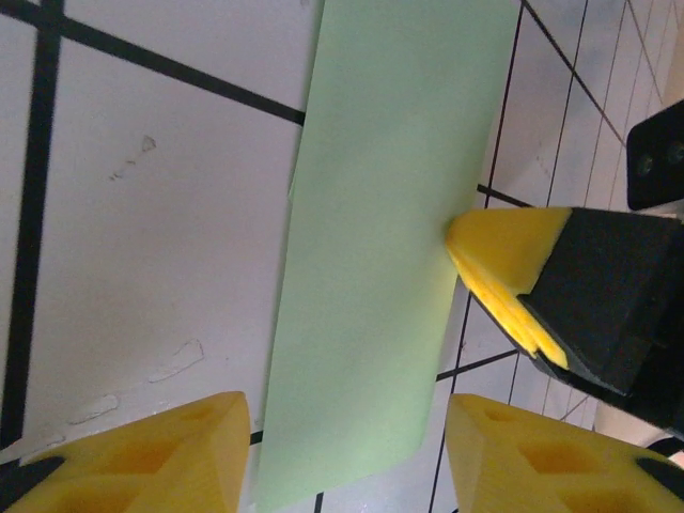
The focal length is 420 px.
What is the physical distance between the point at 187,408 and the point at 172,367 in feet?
0.102

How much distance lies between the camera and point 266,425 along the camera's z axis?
13.6 centimetres

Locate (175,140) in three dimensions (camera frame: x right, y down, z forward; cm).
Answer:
(-3.9, -2.8, 9.9)

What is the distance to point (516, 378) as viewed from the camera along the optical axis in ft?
1.037

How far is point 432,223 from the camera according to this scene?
7.45 inches

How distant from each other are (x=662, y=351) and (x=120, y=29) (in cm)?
17.9

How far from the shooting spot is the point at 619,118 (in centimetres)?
41.2

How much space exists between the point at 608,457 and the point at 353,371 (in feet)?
0.357

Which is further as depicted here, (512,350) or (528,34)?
(512,350)

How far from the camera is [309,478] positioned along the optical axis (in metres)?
0.157

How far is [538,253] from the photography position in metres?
0.139

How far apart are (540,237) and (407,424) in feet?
0.372

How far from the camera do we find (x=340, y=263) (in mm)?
149

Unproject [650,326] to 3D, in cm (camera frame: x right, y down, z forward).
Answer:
(10.2, 2.2, 13.7)

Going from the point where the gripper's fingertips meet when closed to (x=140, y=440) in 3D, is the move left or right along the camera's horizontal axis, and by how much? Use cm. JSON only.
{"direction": "left", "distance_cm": 3.5}

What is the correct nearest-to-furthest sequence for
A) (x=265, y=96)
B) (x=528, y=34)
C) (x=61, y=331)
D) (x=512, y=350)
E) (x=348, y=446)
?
1. (x=61, y=331)
2. (x=265, y=96)
3. (x=348, y=446)
4. (x=528, y=34)
5. (x=512, y=350)

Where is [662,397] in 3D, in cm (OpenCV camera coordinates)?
(10.1, 4.3, 13.2)

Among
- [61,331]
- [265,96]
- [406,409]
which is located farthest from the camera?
[406,409]

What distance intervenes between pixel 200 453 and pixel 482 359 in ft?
0.741

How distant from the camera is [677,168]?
0.571 feet

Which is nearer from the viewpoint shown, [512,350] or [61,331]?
[61,331]

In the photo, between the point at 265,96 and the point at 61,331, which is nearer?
the point at 61,331

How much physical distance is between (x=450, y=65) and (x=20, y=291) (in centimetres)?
17.0

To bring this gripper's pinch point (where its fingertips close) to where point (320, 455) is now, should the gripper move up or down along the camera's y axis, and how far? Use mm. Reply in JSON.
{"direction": "down", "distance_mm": 40}

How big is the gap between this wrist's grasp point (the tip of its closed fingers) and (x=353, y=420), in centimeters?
8.3

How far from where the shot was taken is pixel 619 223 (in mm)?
136

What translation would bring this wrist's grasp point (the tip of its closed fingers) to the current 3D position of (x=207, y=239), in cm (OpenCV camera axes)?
(-3.6, -3.9, 1.6)
